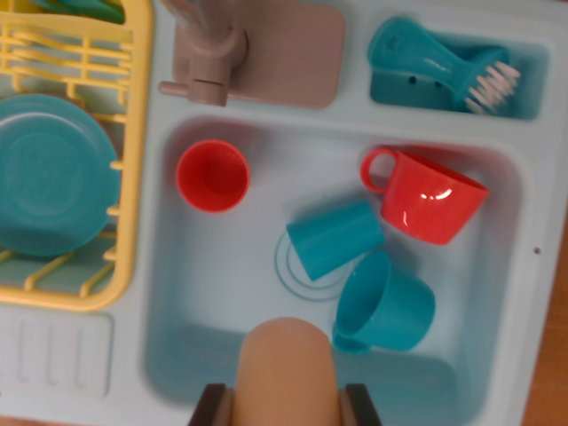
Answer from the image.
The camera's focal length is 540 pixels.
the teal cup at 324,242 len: 2.1 in
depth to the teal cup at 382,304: 12.0 in
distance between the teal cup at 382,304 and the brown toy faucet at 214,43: 6.6 in
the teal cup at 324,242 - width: 1.3 in
